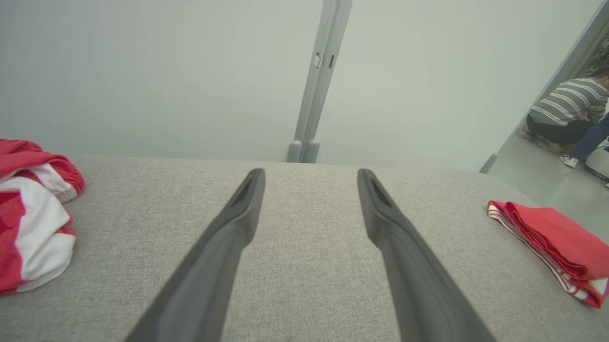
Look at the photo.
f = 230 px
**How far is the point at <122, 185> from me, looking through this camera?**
Approx. 253 millimeters

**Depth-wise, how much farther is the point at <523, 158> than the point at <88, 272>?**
Approx. 1632 millimeters

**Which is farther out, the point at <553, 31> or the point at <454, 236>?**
The point at <553, 31>

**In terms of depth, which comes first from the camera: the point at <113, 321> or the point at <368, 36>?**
The point at <113, 321>

